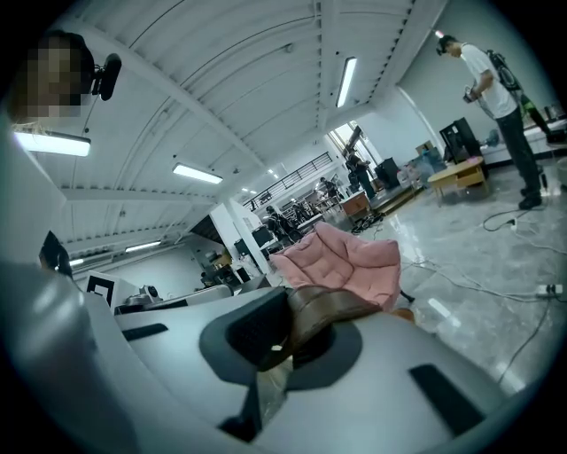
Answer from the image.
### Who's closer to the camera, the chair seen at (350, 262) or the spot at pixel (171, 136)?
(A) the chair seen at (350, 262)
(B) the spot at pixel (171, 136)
(A) the chair seen at (350, 262)

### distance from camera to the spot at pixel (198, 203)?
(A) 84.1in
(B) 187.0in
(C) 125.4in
(C) 125.4in

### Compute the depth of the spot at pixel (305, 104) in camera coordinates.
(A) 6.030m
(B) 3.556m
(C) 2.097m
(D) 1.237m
(C) 2.097m

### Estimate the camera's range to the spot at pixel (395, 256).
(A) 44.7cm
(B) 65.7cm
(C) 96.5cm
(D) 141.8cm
(B) 65.7cm

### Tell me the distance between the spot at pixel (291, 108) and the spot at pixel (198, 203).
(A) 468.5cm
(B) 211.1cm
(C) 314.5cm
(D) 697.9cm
(C) 314.5cm

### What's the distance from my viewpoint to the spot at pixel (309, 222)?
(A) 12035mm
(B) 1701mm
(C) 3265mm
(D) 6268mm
(C) 3265mm

